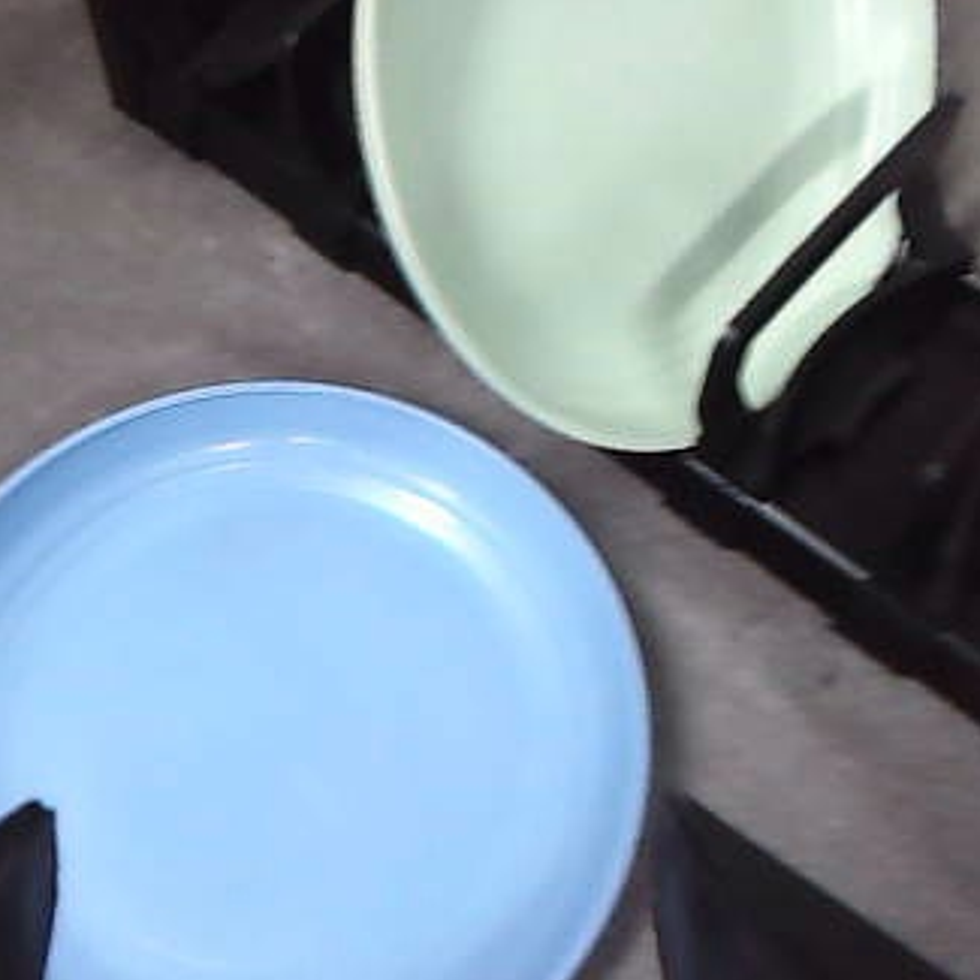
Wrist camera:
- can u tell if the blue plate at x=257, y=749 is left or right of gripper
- left
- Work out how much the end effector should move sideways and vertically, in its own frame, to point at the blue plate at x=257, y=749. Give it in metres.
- left: 0.024 m, down: 0.117 m
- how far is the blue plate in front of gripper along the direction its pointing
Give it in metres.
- around 0.212 m
